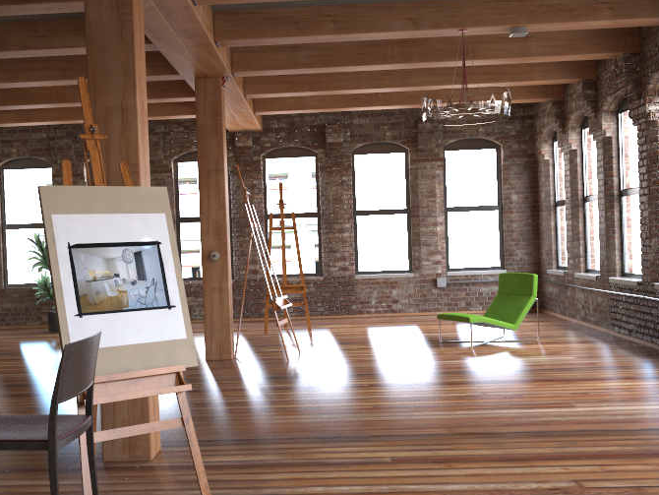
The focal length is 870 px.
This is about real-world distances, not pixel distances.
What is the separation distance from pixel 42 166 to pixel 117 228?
10856 millimetres

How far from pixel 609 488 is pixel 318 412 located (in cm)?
252

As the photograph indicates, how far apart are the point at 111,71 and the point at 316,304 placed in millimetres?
9517

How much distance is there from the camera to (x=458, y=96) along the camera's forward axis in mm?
7664

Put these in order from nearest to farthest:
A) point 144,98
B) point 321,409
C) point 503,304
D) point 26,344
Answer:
point 144,98, point 321,409, point 503,304, point 26,344

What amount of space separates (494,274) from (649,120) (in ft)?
17.3

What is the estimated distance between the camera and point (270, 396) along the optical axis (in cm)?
711

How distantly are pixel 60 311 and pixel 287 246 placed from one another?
34.4 ft

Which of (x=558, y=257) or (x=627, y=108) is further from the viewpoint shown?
(x=558, y=257)

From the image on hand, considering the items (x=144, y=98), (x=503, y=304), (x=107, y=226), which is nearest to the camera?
(x=107, y=226)

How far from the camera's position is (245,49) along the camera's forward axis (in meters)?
9.41

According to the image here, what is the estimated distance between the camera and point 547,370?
317 inches

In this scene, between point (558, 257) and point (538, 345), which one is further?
point (558, 257)

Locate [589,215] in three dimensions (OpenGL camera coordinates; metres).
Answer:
(3.52, 0.44, -12.07)

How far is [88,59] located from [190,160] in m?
9.46

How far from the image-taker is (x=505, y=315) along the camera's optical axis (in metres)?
10.3

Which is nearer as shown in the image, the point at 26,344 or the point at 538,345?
the point at 538,345

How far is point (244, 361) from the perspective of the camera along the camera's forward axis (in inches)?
365

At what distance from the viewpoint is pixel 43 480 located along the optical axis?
15.3 feet

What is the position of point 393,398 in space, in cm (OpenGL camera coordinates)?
(50, -118, -687)

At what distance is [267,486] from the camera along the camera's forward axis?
4.45 meters

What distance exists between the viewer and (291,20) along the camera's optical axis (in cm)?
795

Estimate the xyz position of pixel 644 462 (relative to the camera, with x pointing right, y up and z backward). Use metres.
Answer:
(1.69, -1.15, -4.77)
